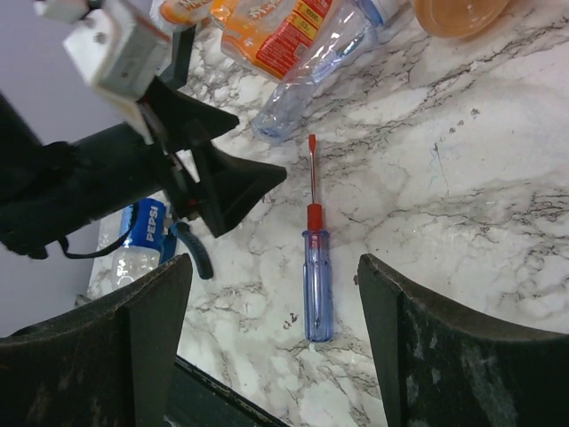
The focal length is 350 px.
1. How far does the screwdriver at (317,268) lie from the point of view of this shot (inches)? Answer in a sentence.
Measured from the camera, the screwdriver at (317,268) is 11.9 inches away.
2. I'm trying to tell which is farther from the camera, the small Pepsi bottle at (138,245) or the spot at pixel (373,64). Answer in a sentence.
Measured from the camera, the farther of the small Pepsi bottle at (138,245) and the spot at pixel (373,64) is the small Pepsi bottle at (138,245).
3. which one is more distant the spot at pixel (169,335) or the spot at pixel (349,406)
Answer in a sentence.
In terms of distance to the camera, between the spot at pixel (169,335) and the spot at pixel (349,406) the larger belongs to the spot at pixel (349,406).
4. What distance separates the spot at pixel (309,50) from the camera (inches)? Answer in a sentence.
The spot at pixel (309,50) sits 13.7 inches from the camera.
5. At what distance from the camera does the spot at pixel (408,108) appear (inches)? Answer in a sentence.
Looking through the camera, the spot at pixel (408,108) is about 11.4 inches away.
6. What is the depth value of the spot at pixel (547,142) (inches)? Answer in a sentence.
The distance between the lens and the spot at pixel (547,142) is 8.5 inches.
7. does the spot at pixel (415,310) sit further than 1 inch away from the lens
Yes
